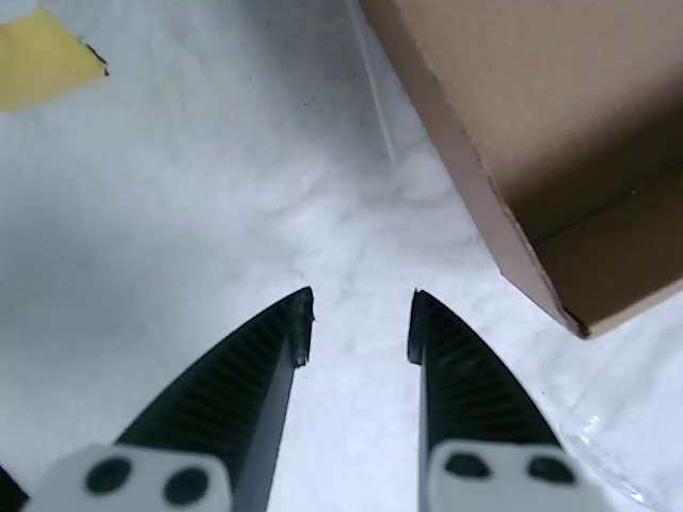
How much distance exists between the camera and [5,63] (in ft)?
0.489

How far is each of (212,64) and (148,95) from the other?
2.3 cm

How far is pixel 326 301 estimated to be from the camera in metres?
0.176

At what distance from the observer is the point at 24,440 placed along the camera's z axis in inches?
7.10

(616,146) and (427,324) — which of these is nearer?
(427,324)

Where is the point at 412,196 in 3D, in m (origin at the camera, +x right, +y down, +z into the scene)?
(0.022, -0.021, 0.169)

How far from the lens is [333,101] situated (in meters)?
0.159

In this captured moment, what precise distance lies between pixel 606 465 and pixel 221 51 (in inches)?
8.61

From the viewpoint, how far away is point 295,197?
0.165m

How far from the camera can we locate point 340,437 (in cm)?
19.0

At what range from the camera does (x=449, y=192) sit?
0.170 m

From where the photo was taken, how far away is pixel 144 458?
7.3 centimetres

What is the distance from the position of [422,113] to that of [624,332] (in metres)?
0.118

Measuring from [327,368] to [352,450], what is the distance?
3.7cm

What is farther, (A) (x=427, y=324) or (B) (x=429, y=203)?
(B) (x=429, y=203)

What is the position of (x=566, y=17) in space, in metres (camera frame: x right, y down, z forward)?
(0.070, -0.078, 0.157)

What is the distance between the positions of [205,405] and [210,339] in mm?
88

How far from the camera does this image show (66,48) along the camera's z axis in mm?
150

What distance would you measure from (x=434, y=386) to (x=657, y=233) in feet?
0.312

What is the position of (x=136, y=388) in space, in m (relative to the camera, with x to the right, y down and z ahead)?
(-0.079, 0.049, 0.178)
